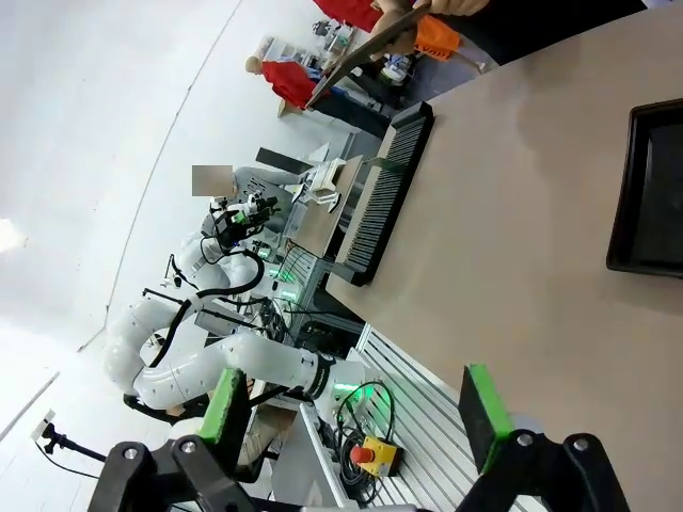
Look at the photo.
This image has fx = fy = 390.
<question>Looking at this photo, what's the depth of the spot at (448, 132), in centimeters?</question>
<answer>78.8 cm.</answer>
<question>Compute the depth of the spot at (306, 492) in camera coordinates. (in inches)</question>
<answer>39.5 in.</answer>
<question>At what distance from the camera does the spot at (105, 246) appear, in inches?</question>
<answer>174.1 in.</answer>
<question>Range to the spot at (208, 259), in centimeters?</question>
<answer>110.5 cm.</answer>
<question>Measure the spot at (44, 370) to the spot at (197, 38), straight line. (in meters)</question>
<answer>4.445 m.</answer>
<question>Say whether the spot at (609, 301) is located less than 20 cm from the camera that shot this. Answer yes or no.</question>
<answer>No.</answer>
